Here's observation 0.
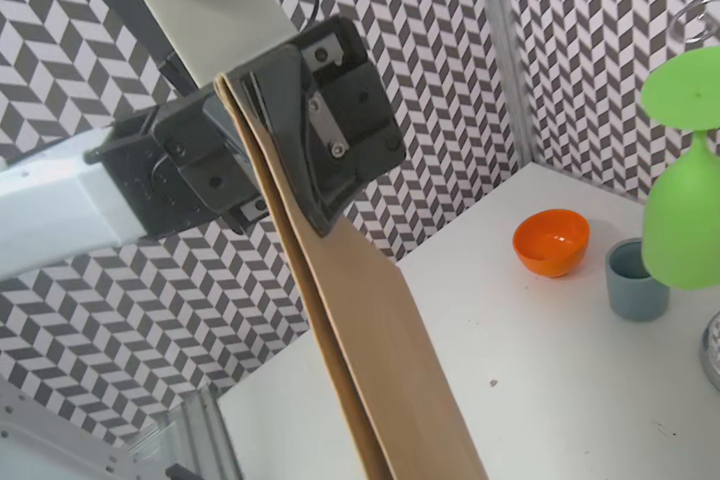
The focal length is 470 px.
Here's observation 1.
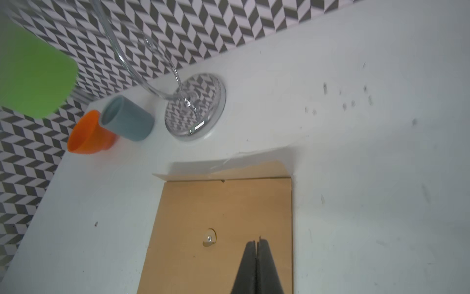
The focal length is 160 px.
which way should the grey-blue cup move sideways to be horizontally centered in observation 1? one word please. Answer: Right.
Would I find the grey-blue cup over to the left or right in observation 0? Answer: Right.
